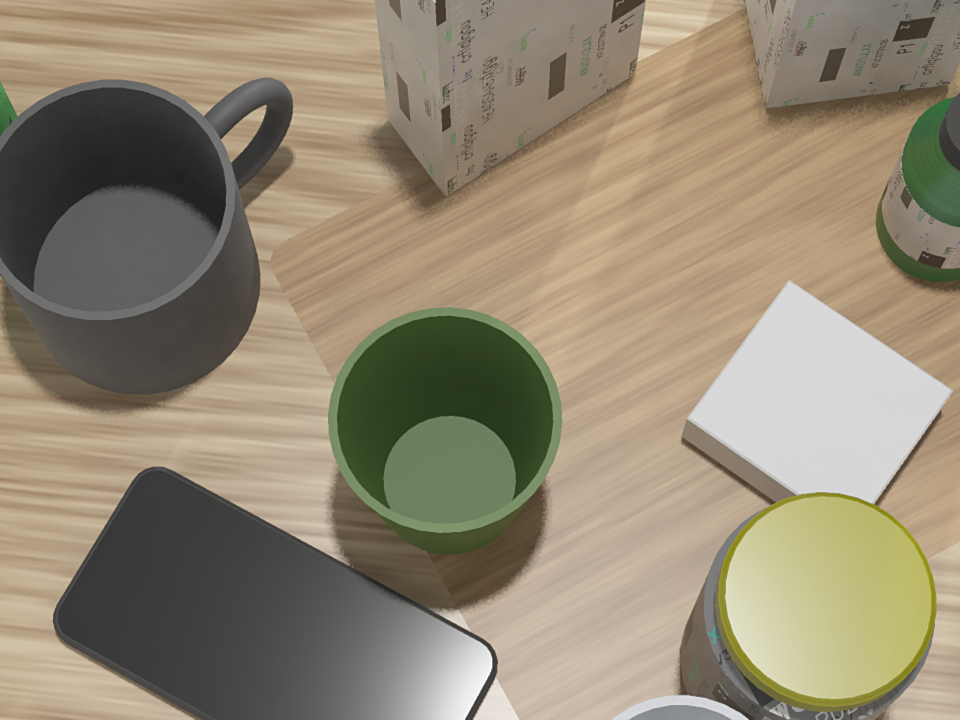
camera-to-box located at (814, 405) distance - 808 millimeters.
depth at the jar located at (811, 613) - 690 millimeters.
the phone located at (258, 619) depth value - 803 millimeters.
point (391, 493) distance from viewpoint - 821 millimeters.
